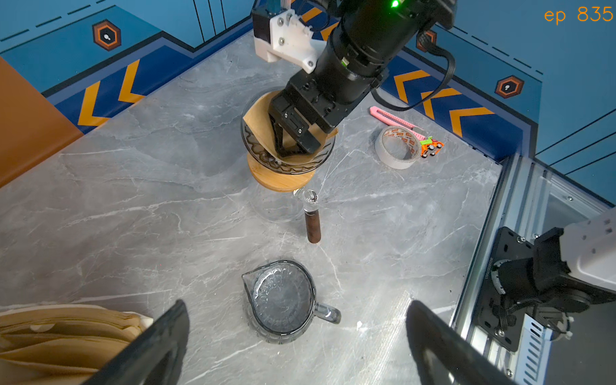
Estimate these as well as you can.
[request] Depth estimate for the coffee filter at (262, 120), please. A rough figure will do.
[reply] 263 millimeters
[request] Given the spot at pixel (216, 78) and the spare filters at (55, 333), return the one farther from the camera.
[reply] The spot at pixel (216, 78)
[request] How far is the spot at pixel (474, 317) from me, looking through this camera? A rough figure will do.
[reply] 393 millimeters
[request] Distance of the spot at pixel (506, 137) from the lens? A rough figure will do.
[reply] 558 millimeters
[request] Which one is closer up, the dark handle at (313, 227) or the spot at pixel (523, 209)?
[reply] The dark handle at (313, 227)
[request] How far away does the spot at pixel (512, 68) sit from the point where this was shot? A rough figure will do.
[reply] 469 millimeters
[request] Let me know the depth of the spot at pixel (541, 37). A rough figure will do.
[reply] 418 millimeters
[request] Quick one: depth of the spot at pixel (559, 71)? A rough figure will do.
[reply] 435 millimeters
